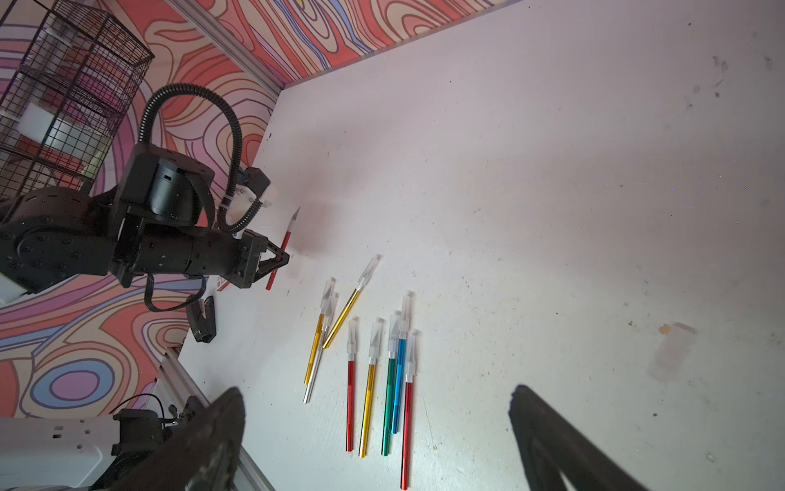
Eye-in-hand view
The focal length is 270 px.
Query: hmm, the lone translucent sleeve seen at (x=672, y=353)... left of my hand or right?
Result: right
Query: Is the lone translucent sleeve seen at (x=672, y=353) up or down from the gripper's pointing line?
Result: down
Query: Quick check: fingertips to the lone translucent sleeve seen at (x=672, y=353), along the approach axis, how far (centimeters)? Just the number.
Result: 9.2
